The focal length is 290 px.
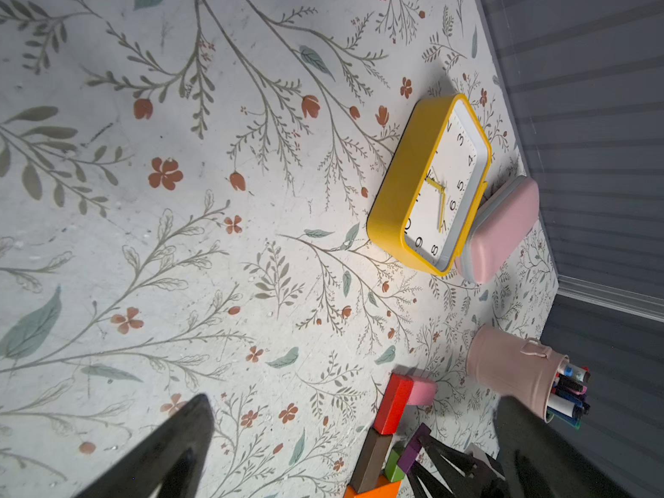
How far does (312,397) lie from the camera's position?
261mm

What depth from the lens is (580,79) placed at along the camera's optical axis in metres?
0.337

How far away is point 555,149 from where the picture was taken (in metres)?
0.439

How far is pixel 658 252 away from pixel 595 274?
17.8 centimetres

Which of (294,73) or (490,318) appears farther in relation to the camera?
(490,318)

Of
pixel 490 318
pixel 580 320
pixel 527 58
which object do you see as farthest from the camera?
pixel 580 320

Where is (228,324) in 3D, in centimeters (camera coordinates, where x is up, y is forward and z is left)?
(-4.9, 20.4, 7.0)

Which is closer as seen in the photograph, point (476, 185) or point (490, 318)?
point (476, 185)

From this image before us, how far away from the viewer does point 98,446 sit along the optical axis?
0.173m

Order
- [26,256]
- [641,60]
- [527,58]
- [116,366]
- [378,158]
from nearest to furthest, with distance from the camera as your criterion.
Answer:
1. [26,256]
2. [116,366]
3. [378,158]
4. [641,60]
5. [527,58]

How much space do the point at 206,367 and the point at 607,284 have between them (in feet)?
2.892

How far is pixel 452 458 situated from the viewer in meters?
0.305

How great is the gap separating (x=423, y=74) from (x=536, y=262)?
48.0 cm

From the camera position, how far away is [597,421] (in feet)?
1.911

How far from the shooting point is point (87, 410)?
0.168 m

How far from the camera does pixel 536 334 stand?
0.642 metres

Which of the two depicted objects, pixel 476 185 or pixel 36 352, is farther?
pixel 476 185

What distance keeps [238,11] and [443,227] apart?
0.759 ft

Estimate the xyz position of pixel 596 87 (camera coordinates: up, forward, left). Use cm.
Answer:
(19.1, 33.3, -33.4)

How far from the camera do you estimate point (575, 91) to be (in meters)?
0.351

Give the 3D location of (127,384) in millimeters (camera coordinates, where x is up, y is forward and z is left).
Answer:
(-73, 176, 116)

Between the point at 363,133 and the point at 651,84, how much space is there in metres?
0.354

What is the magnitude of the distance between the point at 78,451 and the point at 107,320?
0.230 feet
